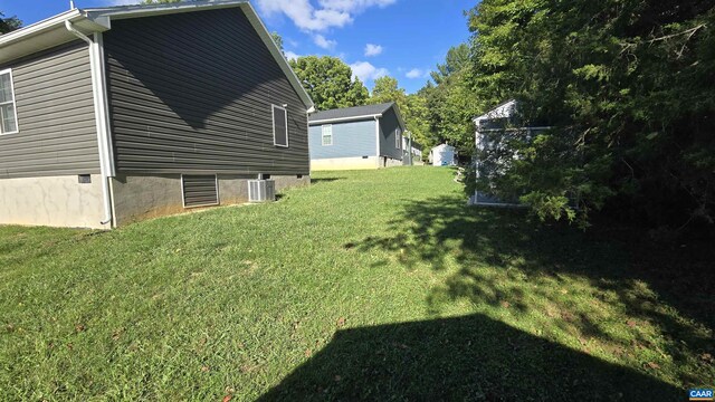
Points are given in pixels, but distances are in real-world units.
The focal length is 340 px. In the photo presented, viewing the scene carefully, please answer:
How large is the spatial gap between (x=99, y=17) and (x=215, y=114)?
3.21 meters

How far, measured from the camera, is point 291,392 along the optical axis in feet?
8.05

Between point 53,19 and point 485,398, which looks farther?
point 53,19

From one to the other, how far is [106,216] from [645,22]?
28.2 feet

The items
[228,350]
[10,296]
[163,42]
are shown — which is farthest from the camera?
[163,42]

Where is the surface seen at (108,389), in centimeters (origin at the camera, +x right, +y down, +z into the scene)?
(-177, 134, 245)

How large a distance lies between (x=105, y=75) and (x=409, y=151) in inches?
1071

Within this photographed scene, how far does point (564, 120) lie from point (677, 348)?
2.71 metres

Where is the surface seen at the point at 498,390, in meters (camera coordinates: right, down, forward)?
(1.03, 1.38, 2.49)

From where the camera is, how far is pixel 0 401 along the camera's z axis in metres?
2.35

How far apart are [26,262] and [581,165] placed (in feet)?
23.7

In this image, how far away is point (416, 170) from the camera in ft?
63.3

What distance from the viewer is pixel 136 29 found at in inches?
275

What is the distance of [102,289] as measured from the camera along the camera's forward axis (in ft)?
12.3

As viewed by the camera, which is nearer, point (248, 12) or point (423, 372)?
point (423, 372)

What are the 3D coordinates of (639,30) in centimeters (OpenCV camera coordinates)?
(318, -192, 386)

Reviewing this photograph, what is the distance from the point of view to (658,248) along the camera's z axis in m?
4.96

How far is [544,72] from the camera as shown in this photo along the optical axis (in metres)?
4.18

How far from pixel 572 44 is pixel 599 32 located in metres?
0.25

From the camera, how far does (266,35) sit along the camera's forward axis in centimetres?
1086

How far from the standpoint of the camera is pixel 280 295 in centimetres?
367

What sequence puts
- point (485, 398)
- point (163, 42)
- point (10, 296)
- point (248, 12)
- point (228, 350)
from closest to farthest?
point (485, 398), point (228, 350), point (10, 296), point (163, 42), point (248, 12)

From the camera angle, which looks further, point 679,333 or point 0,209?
point 0,209
